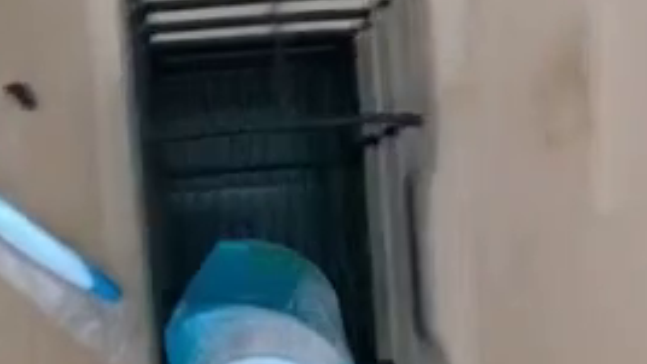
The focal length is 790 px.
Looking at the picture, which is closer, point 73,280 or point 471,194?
point 73,280

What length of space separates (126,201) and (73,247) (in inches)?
1.05

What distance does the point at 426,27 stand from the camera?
1.029ft

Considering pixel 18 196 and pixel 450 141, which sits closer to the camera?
pixel 18 196

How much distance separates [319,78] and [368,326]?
0.306 ft

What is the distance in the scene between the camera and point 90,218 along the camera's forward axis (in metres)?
0.28

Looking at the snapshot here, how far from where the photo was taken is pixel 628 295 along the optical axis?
32.0cm

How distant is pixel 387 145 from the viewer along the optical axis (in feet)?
0.99

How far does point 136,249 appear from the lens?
0.29m

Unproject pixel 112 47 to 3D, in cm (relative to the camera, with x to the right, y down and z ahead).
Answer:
(-8.0, -5.1, 29.2)

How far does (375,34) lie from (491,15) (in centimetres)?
4.5

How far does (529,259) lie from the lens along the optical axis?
0.31 m

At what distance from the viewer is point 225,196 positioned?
0.29 meters

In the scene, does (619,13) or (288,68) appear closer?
(288,68)

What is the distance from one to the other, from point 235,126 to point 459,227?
94 millimetres

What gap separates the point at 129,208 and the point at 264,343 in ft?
0.63

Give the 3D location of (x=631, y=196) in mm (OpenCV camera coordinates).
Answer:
(115, 7, 323)

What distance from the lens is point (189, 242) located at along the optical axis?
0.28 metres

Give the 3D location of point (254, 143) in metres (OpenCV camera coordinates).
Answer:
(-0.026, -0.014, 0.291)

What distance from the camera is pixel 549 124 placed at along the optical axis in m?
0.32

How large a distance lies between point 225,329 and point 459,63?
8.61 inches
